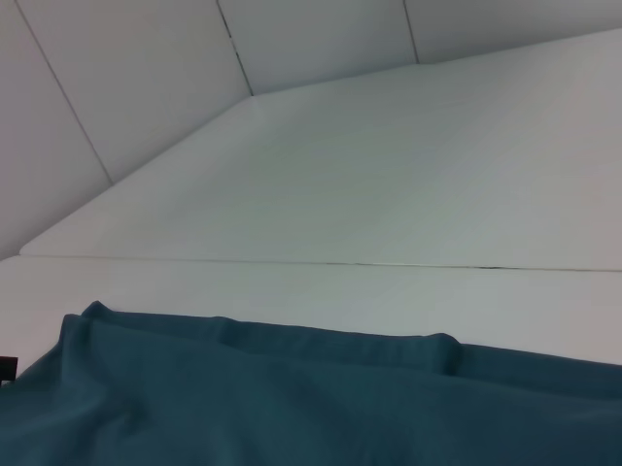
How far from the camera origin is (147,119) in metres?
1.061

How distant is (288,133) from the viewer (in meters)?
0.928

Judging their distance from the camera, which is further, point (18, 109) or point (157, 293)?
point (18, 109)

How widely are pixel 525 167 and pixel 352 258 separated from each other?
7.58 inches

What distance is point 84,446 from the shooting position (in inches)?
16.13

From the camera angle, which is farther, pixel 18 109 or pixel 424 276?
pixel 18 109

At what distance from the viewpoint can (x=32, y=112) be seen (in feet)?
2.944

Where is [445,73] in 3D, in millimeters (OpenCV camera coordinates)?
(202, -255, 929)

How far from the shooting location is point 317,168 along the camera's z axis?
74.7cm

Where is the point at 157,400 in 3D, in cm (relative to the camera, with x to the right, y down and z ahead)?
(-11.4, 11.9, 42.8)

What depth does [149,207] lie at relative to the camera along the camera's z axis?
83.3cm

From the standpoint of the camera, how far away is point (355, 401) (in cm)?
35.8

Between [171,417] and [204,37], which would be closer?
[171,417]

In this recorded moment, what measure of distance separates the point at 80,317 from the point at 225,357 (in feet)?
0.597

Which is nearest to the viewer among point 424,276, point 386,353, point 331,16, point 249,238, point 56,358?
point 386,353

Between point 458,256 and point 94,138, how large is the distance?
2.385 feet

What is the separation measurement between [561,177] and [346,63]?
0.646 metres

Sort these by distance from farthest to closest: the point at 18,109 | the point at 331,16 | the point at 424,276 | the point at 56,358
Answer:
the point at 331,16
the point at 18,109
the point at 56,358
the point at 424,276

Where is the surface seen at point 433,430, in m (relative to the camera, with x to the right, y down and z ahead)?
(0.063, 0.105, 0.318)

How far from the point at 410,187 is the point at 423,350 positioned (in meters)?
0.262

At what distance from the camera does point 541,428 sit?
0.295 meters

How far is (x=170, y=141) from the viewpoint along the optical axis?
3.629 feet

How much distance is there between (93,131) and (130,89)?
10.6 centimetres
